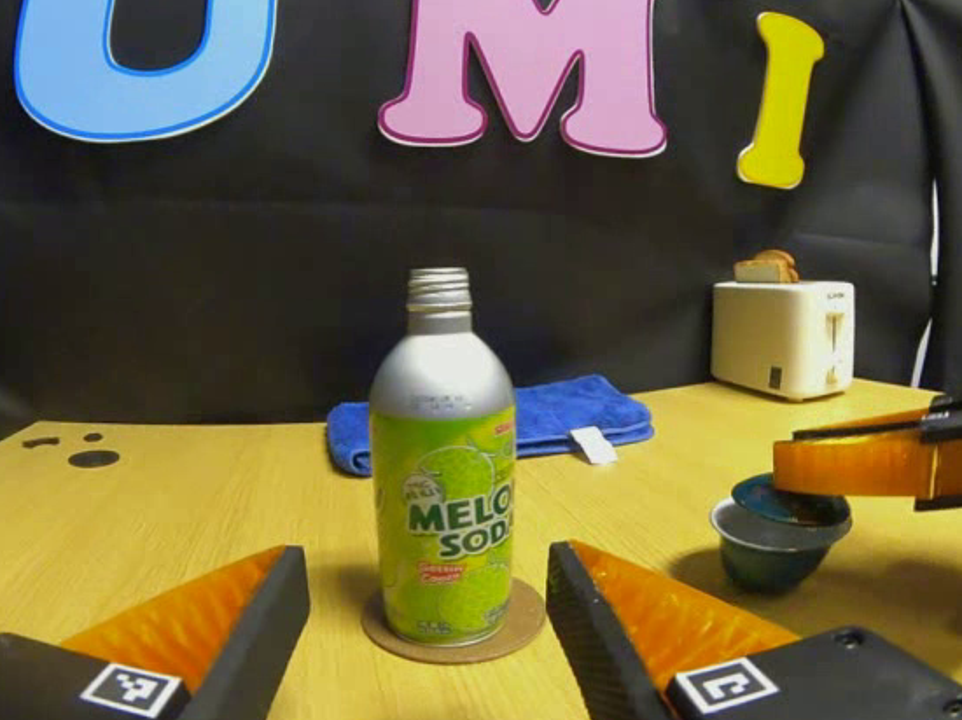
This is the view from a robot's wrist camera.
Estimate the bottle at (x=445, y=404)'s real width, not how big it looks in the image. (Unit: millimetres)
Around 57 millimetres

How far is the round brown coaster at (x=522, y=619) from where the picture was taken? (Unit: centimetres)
Around 22.8 centimetres

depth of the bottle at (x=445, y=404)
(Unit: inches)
Around 8.0 inches

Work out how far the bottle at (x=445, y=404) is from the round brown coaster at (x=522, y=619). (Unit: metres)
Around 0.142 metres

